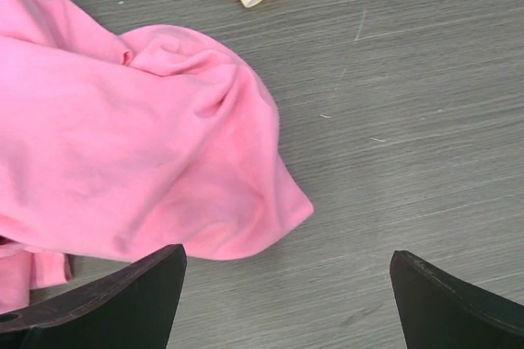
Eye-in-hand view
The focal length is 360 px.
Q: gripper pushed 11 inches where it points... still short of the pink cloth seen at (138, 136)? (Y/N)
A: N
Q: left shift needed to align gripper with the pink cloth seen at (138, 136)? (Y/N)
A: Y
